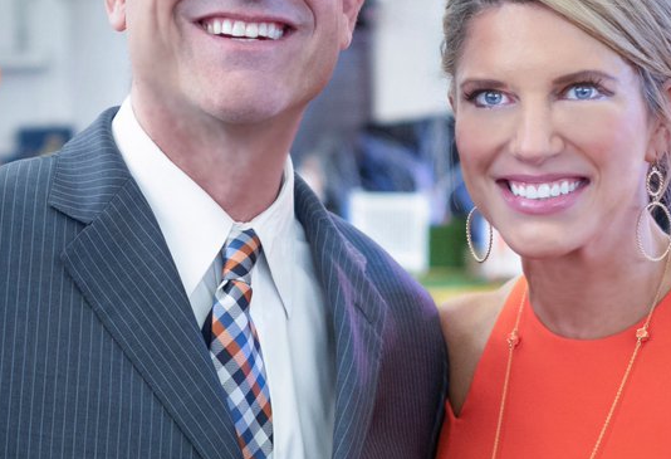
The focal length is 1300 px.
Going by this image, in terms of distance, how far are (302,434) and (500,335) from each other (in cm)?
50

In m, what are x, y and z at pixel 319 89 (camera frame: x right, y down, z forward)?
(-0.02, -0.18, 1.70)

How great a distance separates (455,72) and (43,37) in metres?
13.3

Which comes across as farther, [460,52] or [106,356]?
[460,52]

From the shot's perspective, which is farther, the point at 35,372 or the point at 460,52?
the point at 460,52

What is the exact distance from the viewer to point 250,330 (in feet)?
5.24

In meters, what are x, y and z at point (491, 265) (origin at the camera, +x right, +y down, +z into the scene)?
(1.55, 0.36, 12.80)

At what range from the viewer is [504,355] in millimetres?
1959

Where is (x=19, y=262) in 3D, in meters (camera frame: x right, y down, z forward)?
(-0.37, 0.04, 1.52)

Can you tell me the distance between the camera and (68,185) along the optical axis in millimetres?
1587

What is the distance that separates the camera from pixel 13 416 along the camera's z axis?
148 centimetres

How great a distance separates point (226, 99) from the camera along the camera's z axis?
1583 millimetres

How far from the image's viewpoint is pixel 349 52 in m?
14.7

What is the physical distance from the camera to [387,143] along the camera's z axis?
14.2 m

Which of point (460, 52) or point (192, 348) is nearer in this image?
point (192, 348)

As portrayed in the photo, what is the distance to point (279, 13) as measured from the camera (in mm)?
1584

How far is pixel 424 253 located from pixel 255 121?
11.9m

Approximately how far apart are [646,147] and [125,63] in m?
13.6

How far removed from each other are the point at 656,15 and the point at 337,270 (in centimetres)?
56

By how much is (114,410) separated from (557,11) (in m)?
0.76

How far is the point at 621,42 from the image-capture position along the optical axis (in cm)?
169
